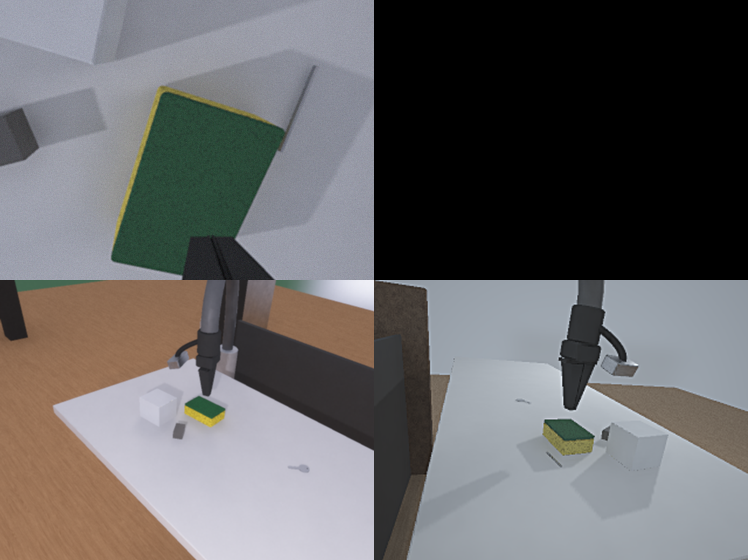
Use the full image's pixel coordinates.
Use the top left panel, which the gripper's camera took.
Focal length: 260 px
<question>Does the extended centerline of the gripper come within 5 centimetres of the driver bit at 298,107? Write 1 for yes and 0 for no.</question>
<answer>0</answer>
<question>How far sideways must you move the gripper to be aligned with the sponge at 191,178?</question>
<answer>Left: 0.3 centimetres</answer>
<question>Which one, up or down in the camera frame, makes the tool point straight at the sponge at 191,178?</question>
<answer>Up</answer>
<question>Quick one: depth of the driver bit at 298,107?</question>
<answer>Around 16.5 centimetres</answer>
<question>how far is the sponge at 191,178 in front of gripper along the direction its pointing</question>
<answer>Around 3.7 centimetres</answer>
